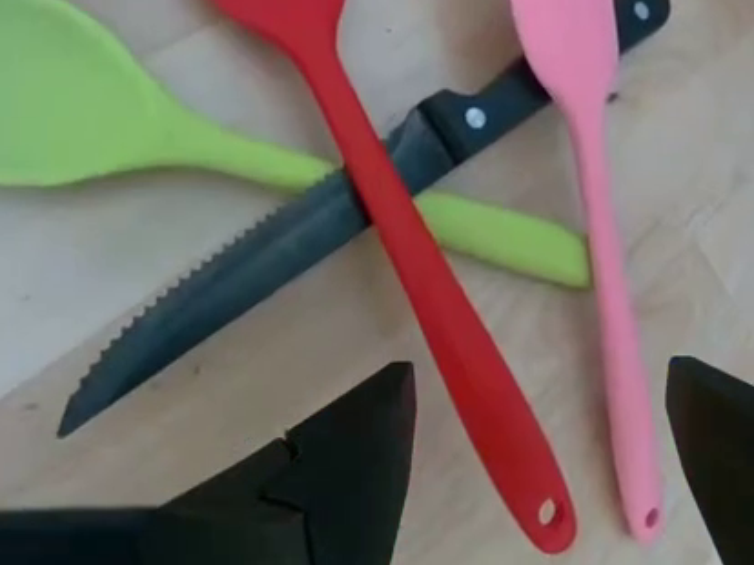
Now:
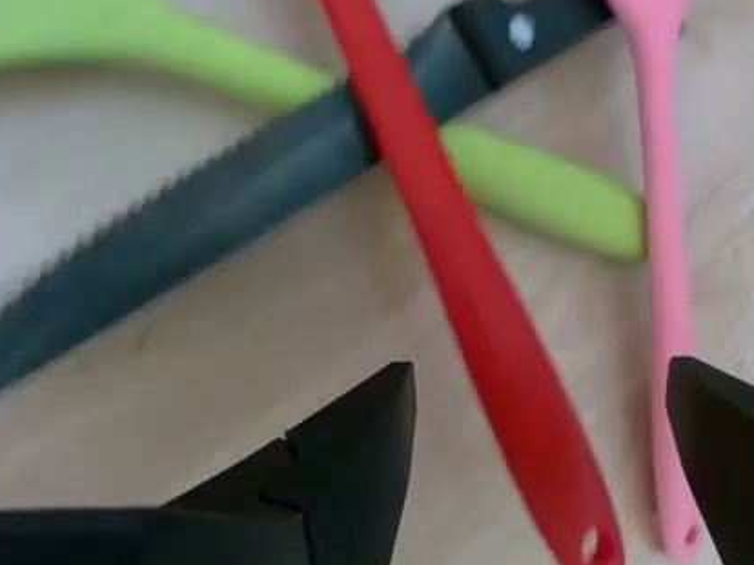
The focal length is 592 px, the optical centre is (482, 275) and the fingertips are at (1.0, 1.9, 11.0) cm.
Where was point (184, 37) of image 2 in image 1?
[223, 145]
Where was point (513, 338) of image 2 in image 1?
[481, 355]
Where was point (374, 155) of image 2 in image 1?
[366, 220]
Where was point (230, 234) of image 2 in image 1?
[260, 286]
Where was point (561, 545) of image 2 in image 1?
[522, 512]
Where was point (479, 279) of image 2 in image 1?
[451, 309]
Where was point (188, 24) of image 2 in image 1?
[224, 136]
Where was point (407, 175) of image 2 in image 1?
[390, 234]
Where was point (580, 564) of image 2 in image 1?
[536, 526]
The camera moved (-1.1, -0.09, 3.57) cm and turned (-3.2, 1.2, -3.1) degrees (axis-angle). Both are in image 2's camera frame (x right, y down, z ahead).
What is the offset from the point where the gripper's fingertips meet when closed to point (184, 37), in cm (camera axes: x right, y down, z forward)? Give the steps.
In image 1: (223, 145)
Lens distortion: small
Without the rotation = (223, 145) rotated by (3.2, -1.2, 3.1) degrees = (213, 94)
Disparity in y = 94 - 37 = 57 px
Pixels from centre = 94 - 275 = -181 px
Depth = (focal length * move down - pixels from centre * move ahead) / disparity = (592 * (-0.09) - (-181) * 3.57) / 57 = (-53.28 - (-646.17)) / 57 = 592.89 / 57 = 10.4 cm
Right of the camera = (x - centre x) * depth / focal length = (184 - 482) * 10.4 / 592 = -5.2 cm
Down from the camera = (y - centre y) * depth / focal length = (37 - 275) * 10.4 / 592 = -4.2 cm
Offset = (right, down, depth) - fingertips = (-5.2, -4.2, 10.4) - (1.0, 1.9, 11.0) = (-6.2, -6.1, -0.6) cm
Between the fingers? no
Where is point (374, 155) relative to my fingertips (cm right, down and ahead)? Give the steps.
In image 1: (366, 220)
Lens distortion: small
Without the rotation = (366, 220) rotated by (3.2, -1.2, 3.1) degrees = (356, 180)
Disparity in y = 180 - 155 = 25 px
Pixels from centre = 180 - 275 = -95 px
Depth = (focal length * move down - pixels from centre * move ahead) / disparity = (592 * (-0.09) - (-95) * 3.57) / 25 = (-53.28 - (-339.15)) / 25 = 285.87 / 25 = 11.4 cm
Right of the camera = (x - centre x) * depth / focal length = (374 - 482) * 11.4 / 592 = -2.1 cm
Down from the camera = (y - centre y) * depth / focal length = (155 - 275) * 11.4 / 592 = -2.3 cm
Offset = (right, down, depth) - fingertips = (-2.1, -2.3, 11.4) - (1.0, 1.9, 11.0) = (-3.1, -4.2, 0.4) cm
Between the fingers? no
